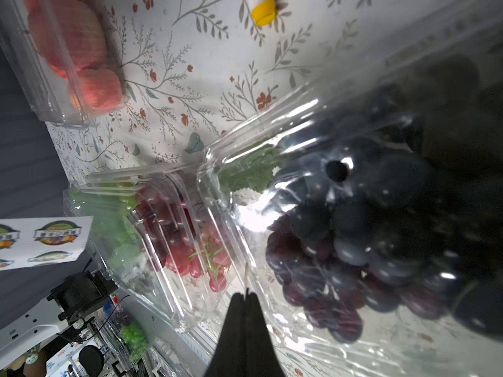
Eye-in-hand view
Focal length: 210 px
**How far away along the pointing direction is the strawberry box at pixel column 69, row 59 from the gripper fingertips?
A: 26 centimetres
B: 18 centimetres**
B: 18 centimetres

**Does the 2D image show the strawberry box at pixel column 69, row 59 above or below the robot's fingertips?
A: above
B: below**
A: above

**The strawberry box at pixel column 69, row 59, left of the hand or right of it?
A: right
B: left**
B: left

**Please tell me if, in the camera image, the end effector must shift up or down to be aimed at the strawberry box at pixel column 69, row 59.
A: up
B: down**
A: up

